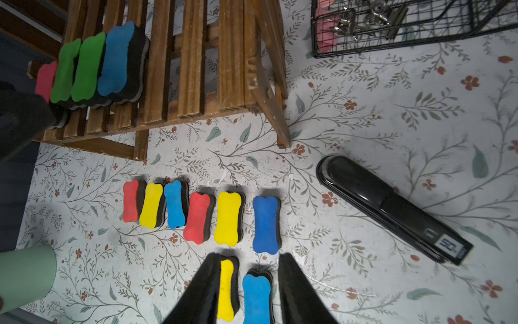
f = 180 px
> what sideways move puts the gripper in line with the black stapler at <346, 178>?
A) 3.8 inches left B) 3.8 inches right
B
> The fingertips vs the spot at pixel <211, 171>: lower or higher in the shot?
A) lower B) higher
A
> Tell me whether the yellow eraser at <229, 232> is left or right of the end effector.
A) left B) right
A
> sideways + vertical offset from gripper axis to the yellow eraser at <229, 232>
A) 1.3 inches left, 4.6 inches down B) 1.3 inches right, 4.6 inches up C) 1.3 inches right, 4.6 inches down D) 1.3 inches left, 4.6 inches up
A
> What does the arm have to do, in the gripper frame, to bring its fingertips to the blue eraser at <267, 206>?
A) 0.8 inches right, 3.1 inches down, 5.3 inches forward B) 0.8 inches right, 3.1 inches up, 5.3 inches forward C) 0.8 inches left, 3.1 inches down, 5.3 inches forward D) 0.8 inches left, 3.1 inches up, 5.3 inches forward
A
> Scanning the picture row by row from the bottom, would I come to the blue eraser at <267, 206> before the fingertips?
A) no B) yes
A
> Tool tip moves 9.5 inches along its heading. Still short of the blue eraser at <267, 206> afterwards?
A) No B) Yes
A
